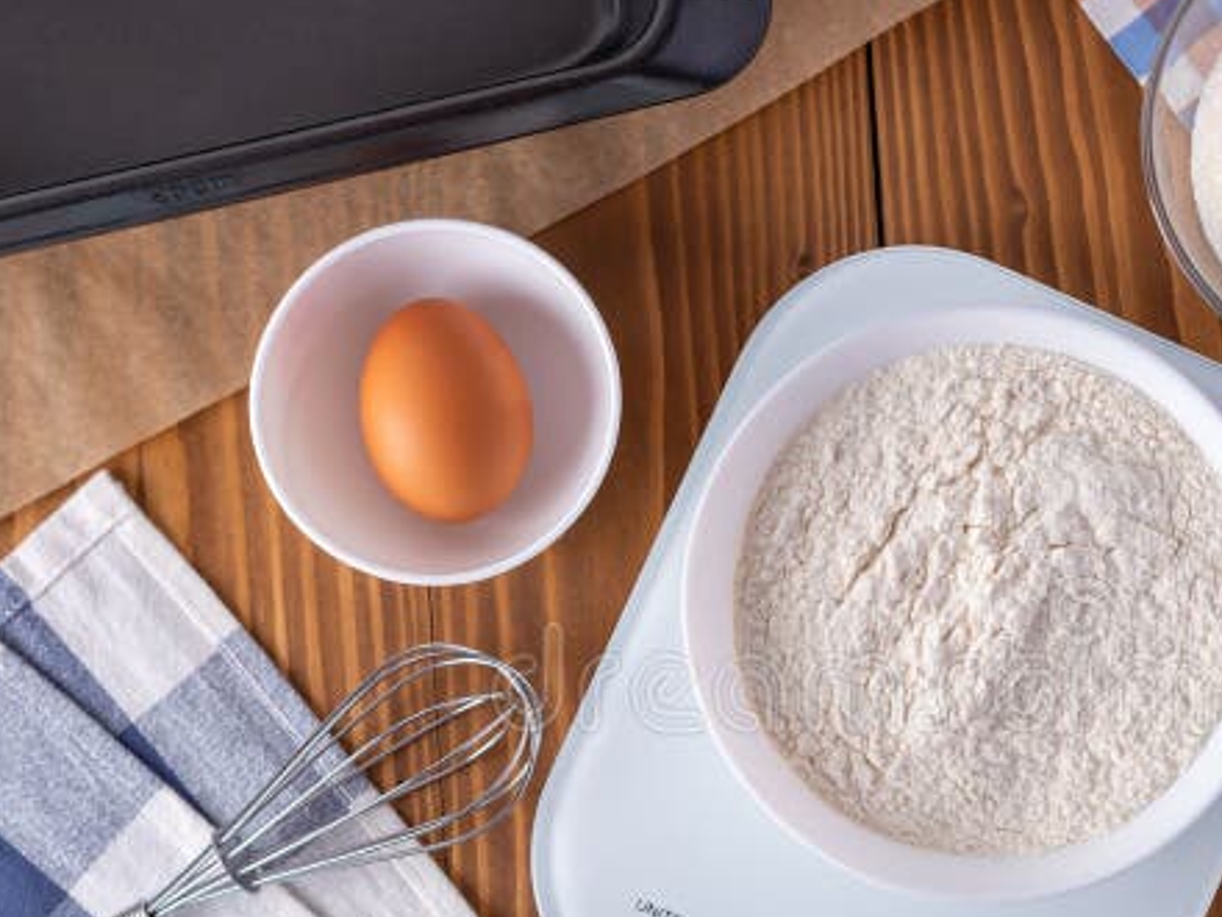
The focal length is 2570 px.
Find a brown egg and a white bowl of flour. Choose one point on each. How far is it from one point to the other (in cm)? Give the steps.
Brown egg: at (445, 412), depth ≈ 63.0 cm
White bowl of flour: at (984, 604), depth ≈ 60.9 cm
Difference across the image ≈ 14.0 cm
Depth difference = 63.0 - 60.9 = 2.1 cm
Straight-line distance = sqrt(difference across the image^2 + depth difference^2) = sqrt(14.0^2 + 2.1^2) = 14.2 cm
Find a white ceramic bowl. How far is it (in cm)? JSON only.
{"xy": [726, 565], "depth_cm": 63.1}
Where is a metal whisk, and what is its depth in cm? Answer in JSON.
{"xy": [293, 832], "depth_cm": 67.7}
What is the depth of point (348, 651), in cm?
67.6
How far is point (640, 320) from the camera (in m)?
0.670
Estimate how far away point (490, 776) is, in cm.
67.3
